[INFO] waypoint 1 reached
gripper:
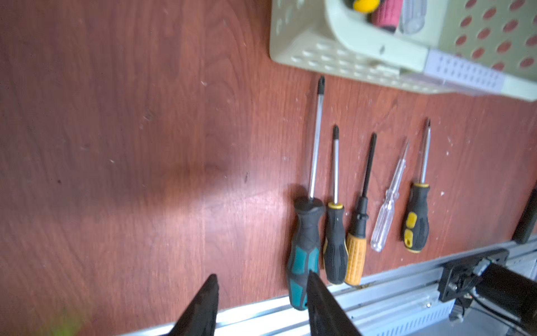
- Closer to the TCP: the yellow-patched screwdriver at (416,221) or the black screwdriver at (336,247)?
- The black screwdriver
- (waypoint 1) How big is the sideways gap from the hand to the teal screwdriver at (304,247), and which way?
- 36 millimetres to the right
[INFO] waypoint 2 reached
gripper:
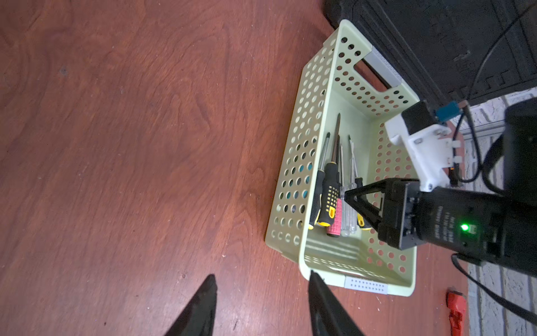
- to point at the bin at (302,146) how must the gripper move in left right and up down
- 46 millimetres to the right, 9 millimetres up
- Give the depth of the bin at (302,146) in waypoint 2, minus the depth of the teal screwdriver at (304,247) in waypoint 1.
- 58 millimetres
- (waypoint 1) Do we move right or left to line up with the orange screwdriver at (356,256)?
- Right
